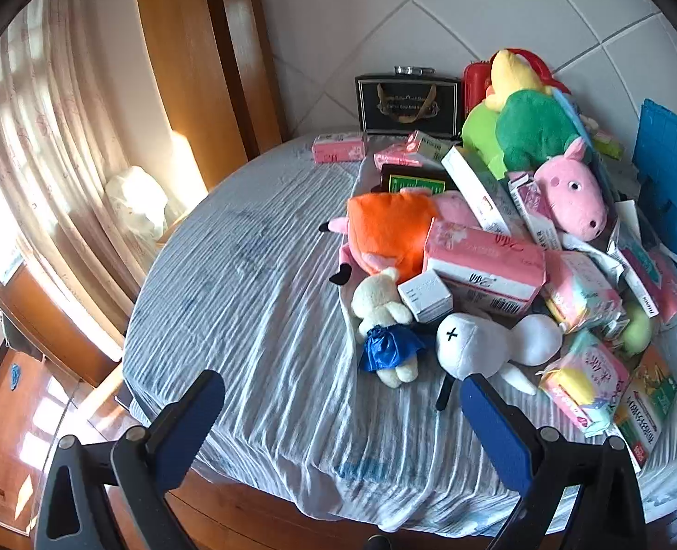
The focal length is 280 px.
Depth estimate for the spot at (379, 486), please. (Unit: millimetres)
Close to 192 millimeters.
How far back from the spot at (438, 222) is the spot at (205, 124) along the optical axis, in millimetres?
by 429 millimeters
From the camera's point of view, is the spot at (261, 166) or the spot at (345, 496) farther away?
The spot at (261, 166) sits farther back.
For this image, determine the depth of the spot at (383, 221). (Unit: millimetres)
288 millimeters from the camera.
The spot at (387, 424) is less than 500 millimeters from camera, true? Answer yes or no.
Yes.
